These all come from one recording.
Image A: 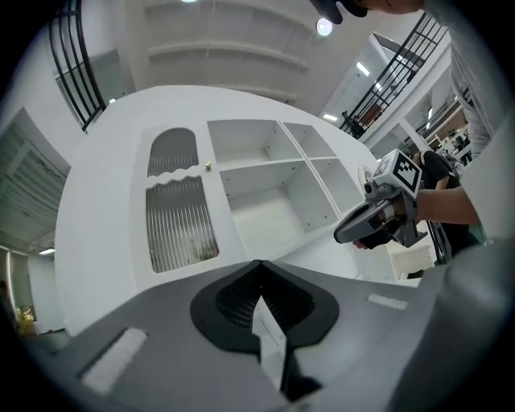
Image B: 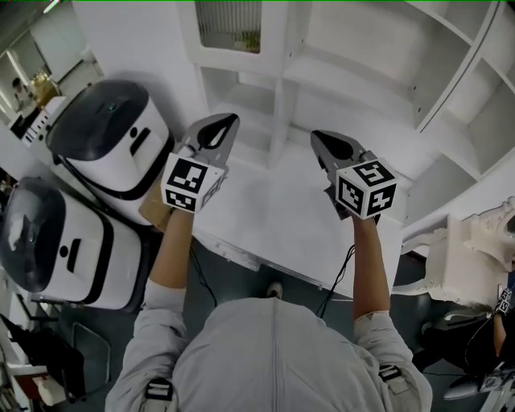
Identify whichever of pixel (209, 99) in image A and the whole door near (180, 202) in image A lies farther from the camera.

pixel (209, 99) in image A

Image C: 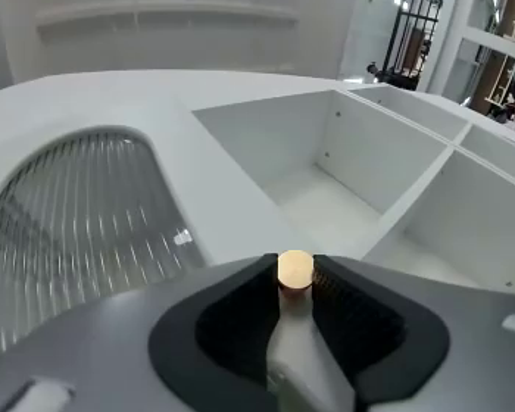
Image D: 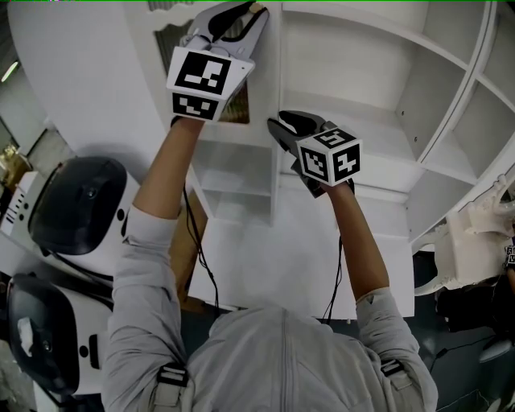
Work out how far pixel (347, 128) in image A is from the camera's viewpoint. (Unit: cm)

318.7 cm

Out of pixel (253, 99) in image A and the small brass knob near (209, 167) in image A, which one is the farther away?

pixel (253, 99) in image A

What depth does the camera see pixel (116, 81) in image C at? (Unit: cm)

106.7 cm

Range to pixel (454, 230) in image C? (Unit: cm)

37.0 cm

